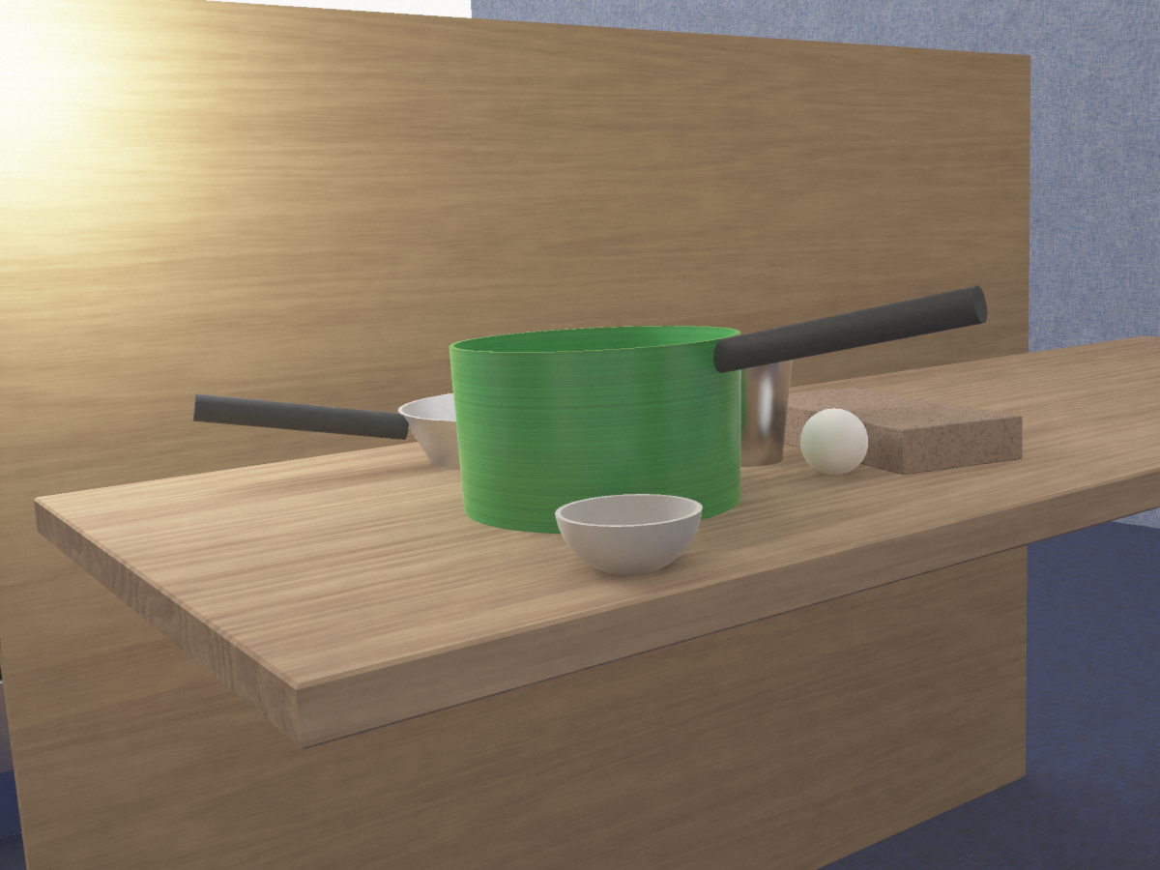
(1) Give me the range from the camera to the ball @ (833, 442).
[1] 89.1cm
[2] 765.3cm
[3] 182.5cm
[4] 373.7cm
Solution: 1
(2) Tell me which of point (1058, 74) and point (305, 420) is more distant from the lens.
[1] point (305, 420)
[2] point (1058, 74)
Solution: 2
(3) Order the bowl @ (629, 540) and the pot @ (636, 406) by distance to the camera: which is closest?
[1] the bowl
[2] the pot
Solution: 1
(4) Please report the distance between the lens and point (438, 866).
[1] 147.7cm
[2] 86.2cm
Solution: 1
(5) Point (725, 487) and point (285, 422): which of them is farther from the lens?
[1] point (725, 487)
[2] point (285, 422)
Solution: 2
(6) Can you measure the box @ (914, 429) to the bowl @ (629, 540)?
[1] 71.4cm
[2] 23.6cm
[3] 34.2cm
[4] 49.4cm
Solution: 3
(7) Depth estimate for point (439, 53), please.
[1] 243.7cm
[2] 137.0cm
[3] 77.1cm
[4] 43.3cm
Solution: 2
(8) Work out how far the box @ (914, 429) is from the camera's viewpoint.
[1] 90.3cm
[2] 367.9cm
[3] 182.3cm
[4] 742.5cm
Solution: 1
